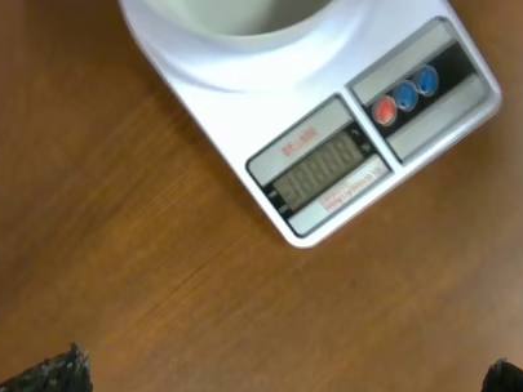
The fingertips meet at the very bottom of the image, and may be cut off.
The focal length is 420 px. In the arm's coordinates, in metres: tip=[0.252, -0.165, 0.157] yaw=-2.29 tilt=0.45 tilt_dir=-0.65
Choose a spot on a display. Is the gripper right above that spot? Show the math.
Display: at (336, 159)
Going straight down, the gripper lands at: (300, 286)
Offset right in the picture ≈ 0.021 m
Offset up in the picture ≈ 0.076 m
Picture right, in the arm's axes = (cos(yaw), sin(yaw)) = (cos(-2.29), sin(-2.29)) = (-0.659, -0.752)
Picture up, in the arm's axes = (-sin(yaw), cos(yaw)) = (0.752, -0.659)
Move = offset right × picture right + offset up × picture up = 0.021 × (-0.659, -0.752) + 0.076 × (0.752, -0.659) = (0.043, -0.066) m
Goal = tip + move = (0.252, -0.165) + (0.043, -0.066) = (0.295, -0.231) m
Length of the move = √(0.043² + (-0.066)²) = 0.079 m
Lined up (within 0.02 m)? 0.079 ≥ 0.02, so no
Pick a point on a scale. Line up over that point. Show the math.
Scale: at (327, 111)
Going straight down, the gripper lands at: (300, 286)
Offset right in the picture ≈ 0.015 m
Offset up in the picture ≈ 0.102 m
Picture right, in the arm's axes = (cos(yaw), sin(yaw)) = (cos(-2.29), sin(-2.29)) = (-0.659, -0.752)
Picture up, in the arm's axes = (-sin(yaw), cos(yaw)) = (0.752, -0.659)
Move = offset right × picture right + offset up × picture up = 0.015 × (-0.659, -0.752) + 0.102 × (0.752, -0.659) = (0.067, -0.078) m
Goal = tip + move = (0.252, -0.165) + (0.067, -0.078) = (0.319, -0.243) m
Length of the move = √(0.067² + (-0.078)²) = 0.103 m
Lined up before moving (within 0.02 m)? 0.103 ≥ 0.02, so no
